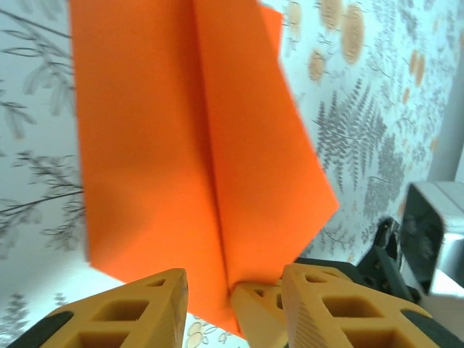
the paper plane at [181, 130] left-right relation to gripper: left
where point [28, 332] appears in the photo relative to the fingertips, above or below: below
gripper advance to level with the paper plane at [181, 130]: 0.042 m
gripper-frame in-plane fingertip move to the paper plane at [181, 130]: 0.022 m left and 0.038 m up
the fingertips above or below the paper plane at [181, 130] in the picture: below
